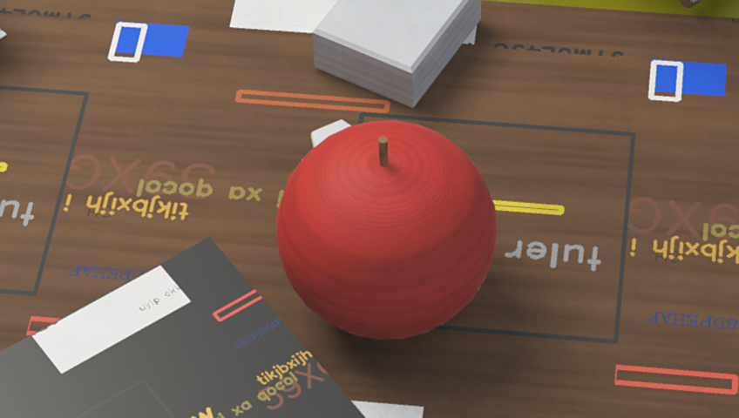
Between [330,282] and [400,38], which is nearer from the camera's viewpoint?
[330,282]

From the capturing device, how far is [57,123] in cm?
82.9

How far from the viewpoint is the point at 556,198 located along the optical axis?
2.634 ft

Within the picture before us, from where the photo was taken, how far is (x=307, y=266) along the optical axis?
2.428ft

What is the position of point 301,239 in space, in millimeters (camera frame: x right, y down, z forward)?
(-19, 9, 739)

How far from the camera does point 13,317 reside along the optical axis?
78.0 centimetres

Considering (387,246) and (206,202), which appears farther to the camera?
(206,202)

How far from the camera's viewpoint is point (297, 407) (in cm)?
72.3

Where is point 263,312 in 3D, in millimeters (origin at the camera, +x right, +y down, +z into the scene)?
(-30, 29, 745)

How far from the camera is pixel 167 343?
73.9 cm

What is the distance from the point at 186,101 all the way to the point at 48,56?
0.050 m

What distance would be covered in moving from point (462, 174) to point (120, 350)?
0.107 m

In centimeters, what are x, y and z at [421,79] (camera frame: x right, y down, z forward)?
(1.6, -4.0, 82.3)

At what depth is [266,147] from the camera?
2.688 ft

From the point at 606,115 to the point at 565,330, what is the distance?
0.279ft

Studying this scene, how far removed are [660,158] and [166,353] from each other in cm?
17.3

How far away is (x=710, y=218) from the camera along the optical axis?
31.34 inches

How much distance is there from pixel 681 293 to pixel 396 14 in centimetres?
13.0

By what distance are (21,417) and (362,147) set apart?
12.1 cm

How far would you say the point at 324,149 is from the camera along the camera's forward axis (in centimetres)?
74.8
